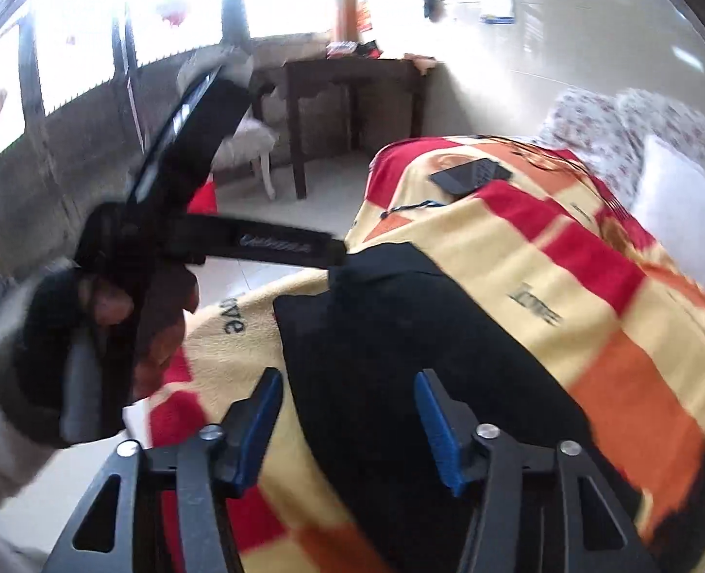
please estimate depth for the surface at (507, 126)
I need it in metres. A rough figure will do. Answer: 1.18
please estimate depth for the surface at (549, 144)
I need it in metres. A rough figure will do. Answer: 0.75
please estimate depth for the surface at (380, 215)
I need it in metres. A rough figure will do. Answer: 0.59
please estimate depth for the surface at (313, 345)
I need it in metres. A rough figure will do. Answer: 0.20
please estimate depth for the surface at (546, 460)
I need it in metres. A rough figure will do. Answer: 0.06
